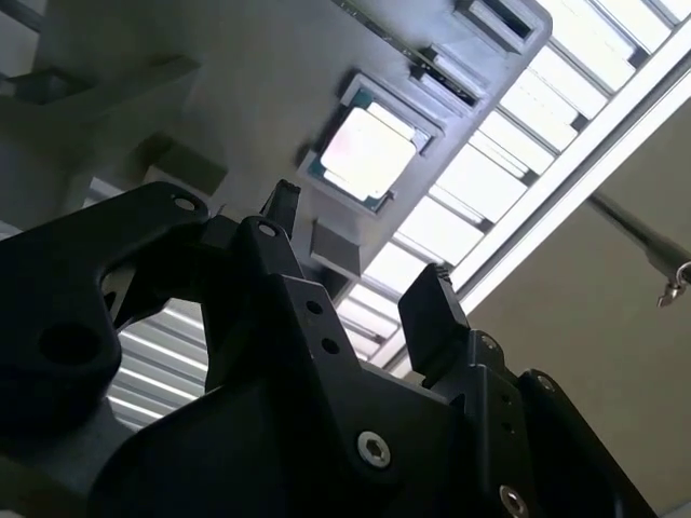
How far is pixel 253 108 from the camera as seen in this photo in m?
0.234

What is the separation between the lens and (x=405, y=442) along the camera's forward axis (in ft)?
0.219

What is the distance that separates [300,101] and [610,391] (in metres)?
1.769

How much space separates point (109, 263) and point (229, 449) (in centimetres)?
3.9

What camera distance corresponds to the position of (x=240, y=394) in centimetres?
7.1

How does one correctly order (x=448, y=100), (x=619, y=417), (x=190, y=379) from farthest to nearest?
1. (x=619, y=417)
2. (x=190, y=379)
3. (x=448, y=100)

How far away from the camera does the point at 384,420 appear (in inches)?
2.71

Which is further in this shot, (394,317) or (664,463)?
(664,463)

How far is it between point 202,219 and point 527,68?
0.207 m

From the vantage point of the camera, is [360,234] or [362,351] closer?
[360,234]

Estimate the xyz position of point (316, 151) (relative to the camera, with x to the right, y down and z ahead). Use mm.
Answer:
(-16, -61, 245)

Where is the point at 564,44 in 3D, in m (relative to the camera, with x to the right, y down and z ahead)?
(0.116, -0.113, 0.224)

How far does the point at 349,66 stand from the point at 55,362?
20.6 centimetres

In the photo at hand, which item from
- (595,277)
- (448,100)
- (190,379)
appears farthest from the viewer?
(595,277)

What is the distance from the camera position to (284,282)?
8.8cm

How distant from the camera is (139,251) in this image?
83mm

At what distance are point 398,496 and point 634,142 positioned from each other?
0.881 feet

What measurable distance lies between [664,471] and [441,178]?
231.4cm

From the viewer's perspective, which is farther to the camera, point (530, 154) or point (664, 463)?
point (664, 463)

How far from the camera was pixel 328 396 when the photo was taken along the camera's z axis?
6.6 centimetres

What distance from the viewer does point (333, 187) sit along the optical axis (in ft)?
0.806

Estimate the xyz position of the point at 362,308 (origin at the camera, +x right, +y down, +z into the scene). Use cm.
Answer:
(1.3, 3.7, 31.6)

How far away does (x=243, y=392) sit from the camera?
0.236 ft
